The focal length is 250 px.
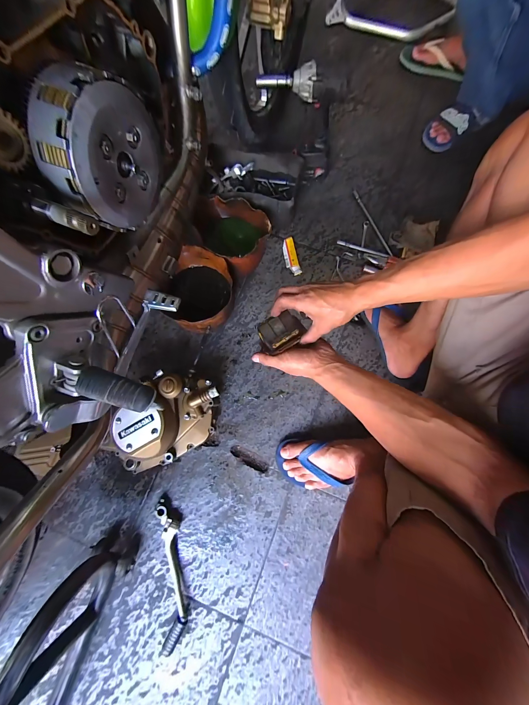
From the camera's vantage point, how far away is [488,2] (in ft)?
1.656

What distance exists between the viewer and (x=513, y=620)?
0.626ft

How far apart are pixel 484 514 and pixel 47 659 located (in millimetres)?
680

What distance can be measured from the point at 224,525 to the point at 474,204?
75.1 cm

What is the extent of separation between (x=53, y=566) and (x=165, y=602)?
0.257 m

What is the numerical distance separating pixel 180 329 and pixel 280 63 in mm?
753

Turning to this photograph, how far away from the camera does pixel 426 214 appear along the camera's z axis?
0.733 metres

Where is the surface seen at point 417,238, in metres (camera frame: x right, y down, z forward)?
(0.402, -0.300, 0.650)

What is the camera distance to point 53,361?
0.272 metres

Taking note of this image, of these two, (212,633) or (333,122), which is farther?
(333,122)

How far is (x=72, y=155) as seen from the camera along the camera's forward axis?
8.49 inches

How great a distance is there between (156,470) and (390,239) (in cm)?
85.6

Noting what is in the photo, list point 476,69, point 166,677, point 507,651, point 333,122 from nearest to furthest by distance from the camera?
point 507,651, point 166,677, point 476,69, point 333,122

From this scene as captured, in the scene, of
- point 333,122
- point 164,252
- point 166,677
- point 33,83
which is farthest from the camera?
point 333,122

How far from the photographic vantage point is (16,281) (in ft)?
0.741

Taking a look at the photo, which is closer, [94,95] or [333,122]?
[94,95]

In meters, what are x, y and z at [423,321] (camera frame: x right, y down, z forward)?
(0.326, -0.063, 0.509)

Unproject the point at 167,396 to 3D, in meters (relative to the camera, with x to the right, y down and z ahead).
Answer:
(-0.211, 0.097, 0.543)

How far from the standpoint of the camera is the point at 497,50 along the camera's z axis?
1.879 feet

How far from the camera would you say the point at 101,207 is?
256mm

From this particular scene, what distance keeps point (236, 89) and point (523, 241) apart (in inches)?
24.79

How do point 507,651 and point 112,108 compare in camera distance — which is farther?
point 112,108

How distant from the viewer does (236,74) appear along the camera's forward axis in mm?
523
